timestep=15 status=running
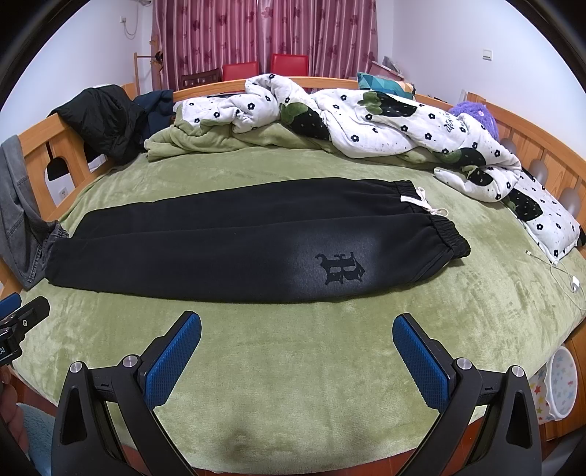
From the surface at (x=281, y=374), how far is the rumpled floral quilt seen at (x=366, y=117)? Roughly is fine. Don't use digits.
seven hundred seventy-seven millimetres
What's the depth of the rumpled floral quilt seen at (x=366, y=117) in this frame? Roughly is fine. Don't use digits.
six hundred fifty-five millimetres
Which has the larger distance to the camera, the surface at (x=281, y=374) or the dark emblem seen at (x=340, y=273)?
the dark emblem seen at (x=340, y=273)
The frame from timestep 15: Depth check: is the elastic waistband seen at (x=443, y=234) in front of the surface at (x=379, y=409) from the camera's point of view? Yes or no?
no
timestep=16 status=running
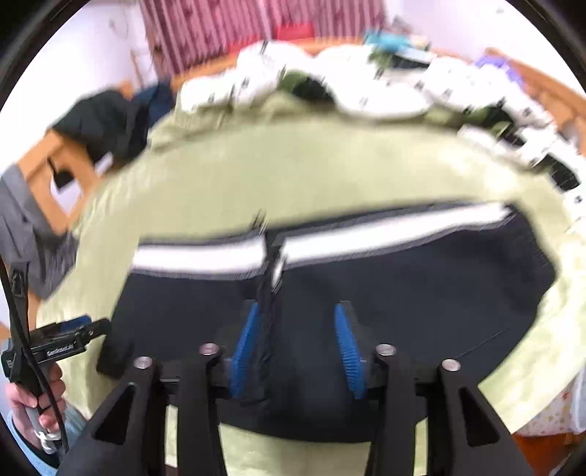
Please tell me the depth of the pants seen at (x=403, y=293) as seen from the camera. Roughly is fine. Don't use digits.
two hundred thirty-six millimetres
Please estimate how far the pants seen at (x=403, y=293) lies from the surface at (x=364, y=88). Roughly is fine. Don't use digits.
six hundred five millimetres
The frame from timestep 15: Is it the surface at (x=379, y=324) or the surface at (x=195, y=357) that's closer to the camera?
the surface at (x=195, y=357)
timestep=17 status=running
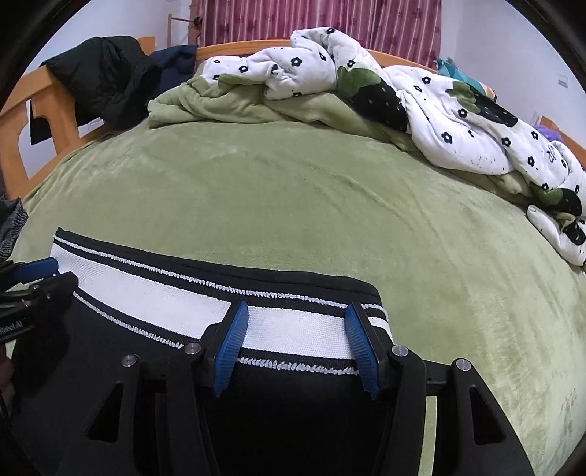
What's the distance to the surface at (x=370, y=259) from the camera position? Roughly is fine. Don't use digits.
two hundred seven millimetres
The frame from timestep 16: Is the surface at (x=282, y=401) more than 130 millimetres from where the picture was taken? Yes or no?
yes
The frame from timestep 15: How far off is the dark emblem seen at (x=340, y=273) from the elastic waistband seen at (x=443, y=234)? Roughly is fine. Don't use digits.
two hundred twenty-nine millimetres
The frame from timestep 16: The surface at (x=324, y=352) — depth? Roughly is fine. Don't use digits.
two hundred ten millimetres
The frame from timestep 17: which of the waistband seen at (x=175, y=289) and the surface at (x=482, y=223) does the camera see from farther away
the surface at (x=482, y=223)
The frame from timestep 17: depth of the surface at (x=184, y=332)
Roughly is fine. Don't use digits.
one hundred seven millimetres
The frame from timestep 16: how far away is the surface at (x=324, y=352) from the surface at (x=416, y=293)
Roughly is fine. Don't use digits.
one hundred twenty-five millimetres
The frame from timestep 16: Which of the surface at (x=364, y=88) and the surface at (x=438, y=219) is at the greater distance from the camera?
the surface at (x=364, y=88)
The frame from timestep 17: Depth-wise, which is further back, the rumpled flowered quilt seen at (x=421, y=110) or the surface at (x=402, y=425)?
the rumpled flowered quilt seen at (x=421, y=110)
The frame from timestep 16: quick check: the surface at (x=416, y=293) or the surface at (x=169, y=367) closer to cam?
the surface at (x=169, y=367)
